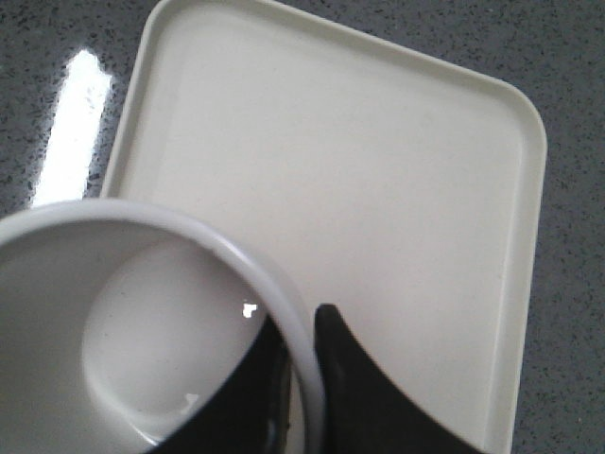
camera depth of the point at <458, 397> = 0.25 m.
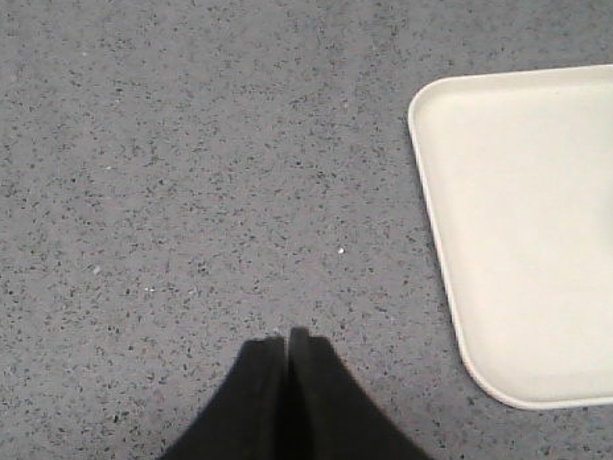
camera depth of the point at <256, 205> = 0.40 m.
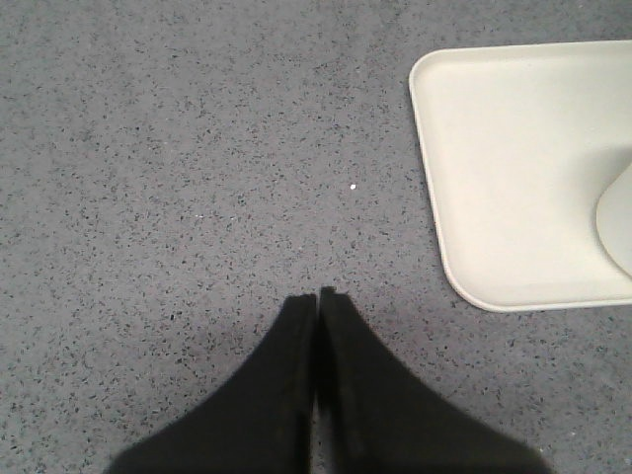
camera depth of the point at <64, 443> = 0.28 m.
